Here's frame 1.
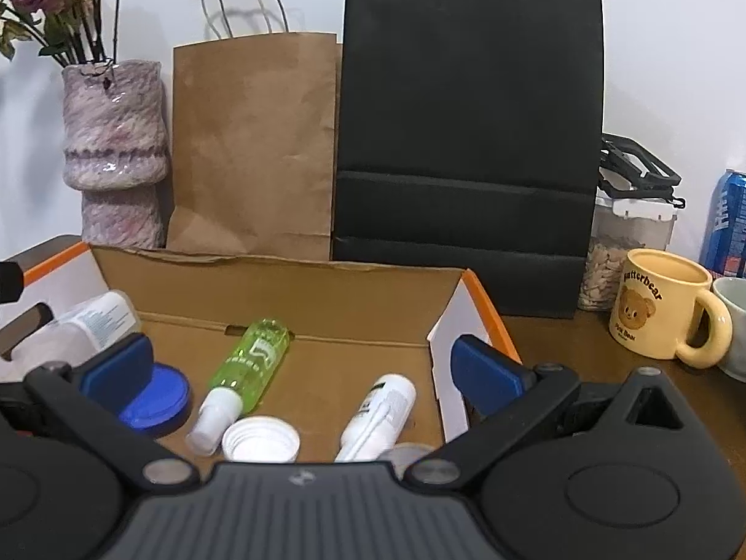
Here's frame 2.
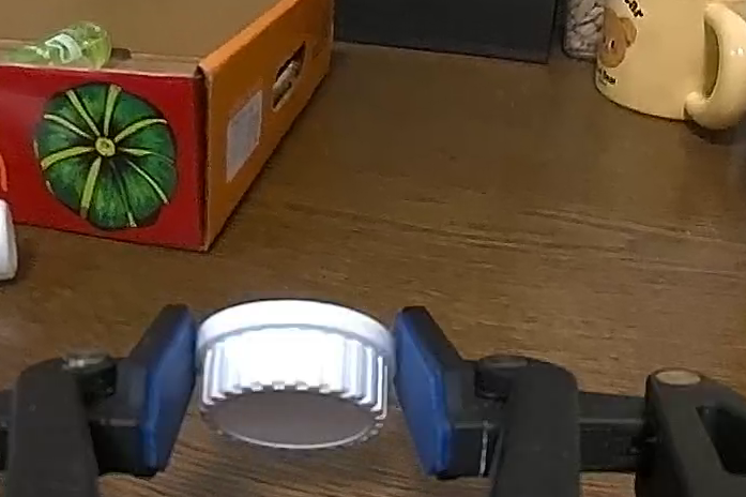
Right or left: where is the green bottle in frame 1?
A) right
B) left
B
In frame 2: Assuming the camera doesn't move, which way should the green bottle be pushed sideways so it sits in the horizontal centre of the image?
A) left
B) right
B
